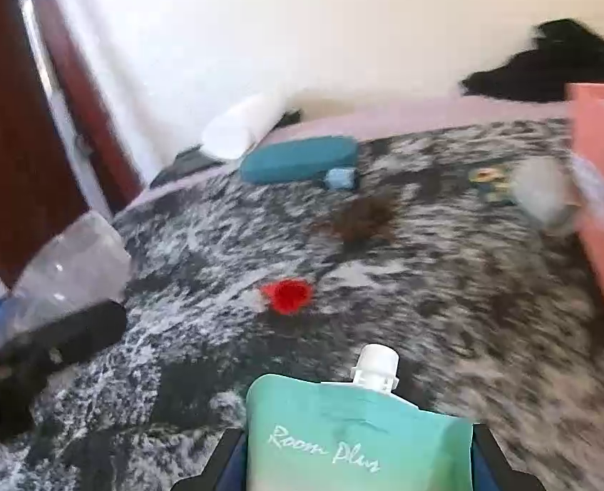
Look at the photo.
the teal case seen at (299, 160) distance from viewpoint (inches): 22
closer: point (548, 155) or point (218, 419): point (218, 419)
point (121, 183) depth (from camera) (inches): 41
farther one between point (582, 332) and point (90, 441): point (90, 441)
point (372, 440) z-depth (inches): 4
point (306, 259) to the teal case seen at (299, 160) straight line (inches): 7
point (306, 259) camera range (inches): 17
